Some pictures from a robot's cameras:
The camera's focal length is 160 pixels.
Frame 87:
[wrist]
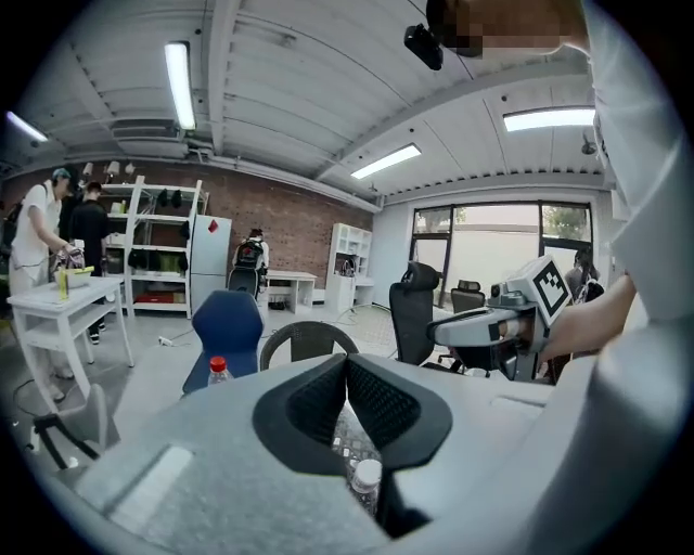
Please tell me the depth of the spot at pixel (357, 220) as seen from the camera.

4.11 m

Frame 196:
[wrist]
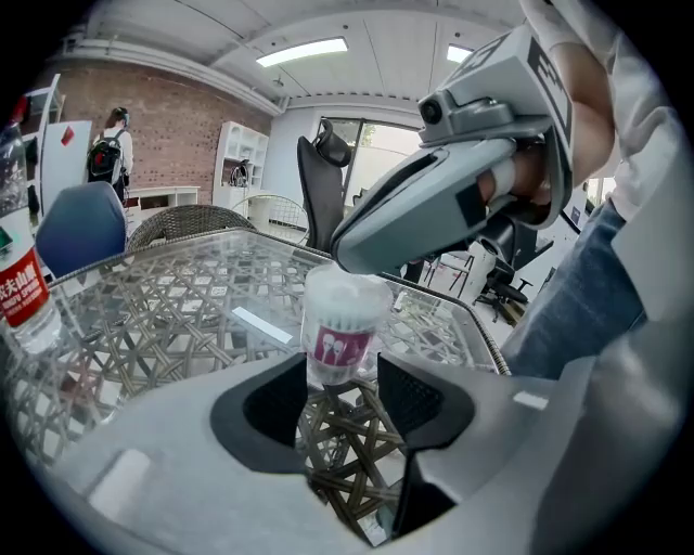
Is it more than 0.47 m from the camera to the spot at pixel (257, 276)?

no

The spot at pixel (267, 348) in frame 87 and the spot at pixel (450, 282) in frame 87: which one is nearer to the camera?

the spot at pixel (267, 348) in frame 87

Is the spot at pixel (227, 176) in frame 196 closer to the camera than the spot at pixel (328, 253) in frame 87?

yes

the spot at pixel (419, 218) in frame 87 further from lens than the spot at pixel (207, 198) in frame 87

yes

